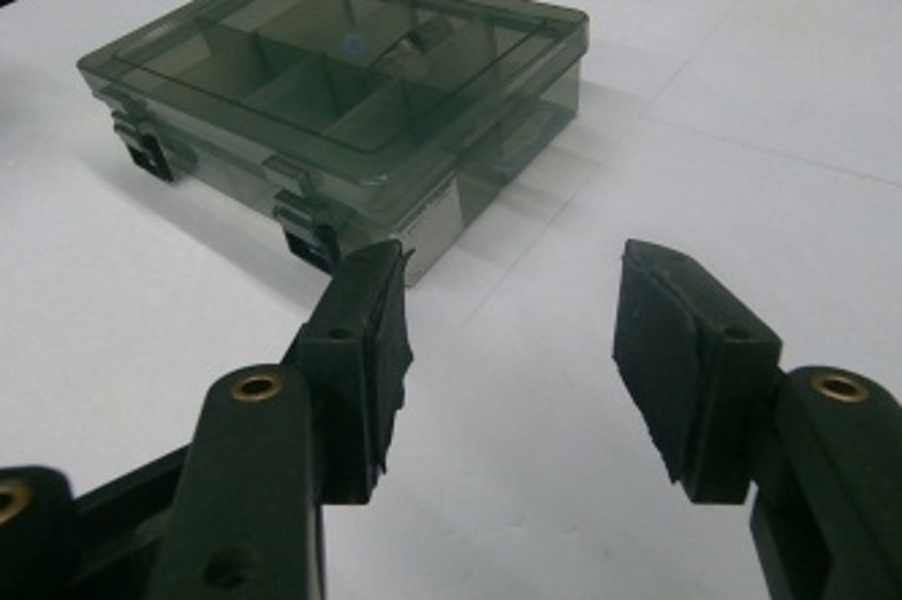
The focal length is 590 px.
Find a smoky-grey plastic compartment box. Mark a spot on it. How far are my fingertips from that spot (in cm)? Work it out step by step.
Where the fingertips would meet: pixel (512, 308), depth ≈ 11.2 cm
Smoky-grey plastic compartment box: pixel (384, 123), depth ≈ 21.5 cm
Forward = object depth - fingertip depth = 21.5 - 11.2 = 10.3 cm
Right of the fingertips ≈ -3.8 cm
Down from the fingertips ≈ -6.1 cm
Total distance = √(forward² + right² + down²) = √(10.3² + (-3.8)² + (-6.1)²) = 12.6 cm
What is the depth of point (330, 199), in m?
0.195
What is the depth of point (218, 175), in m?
0.253
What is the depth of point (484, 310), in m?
0.207
